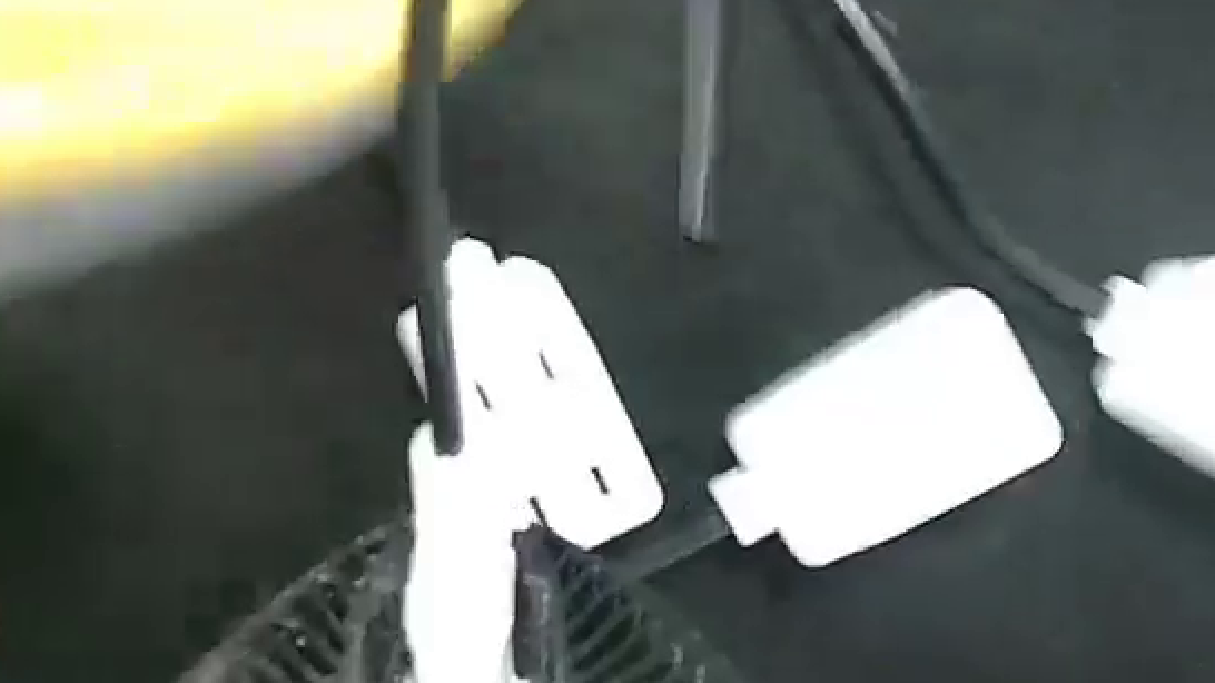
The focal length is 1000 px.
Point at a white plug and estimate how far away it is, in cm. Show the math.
Pixel: (1171, 337)
Opposite edges: (1169, 261), (1169, 452)
Span in pixels = 452 - 261 = 191 px
Physical span ~ 3.5 cm
Depth = focal length * physical span / span in pixels = 1000 * 3.5 / 191 = 18.3 cm
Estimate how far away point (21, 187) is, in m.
0.074
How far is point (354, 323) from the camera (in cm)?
18.8
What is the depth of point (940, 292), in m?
0.188
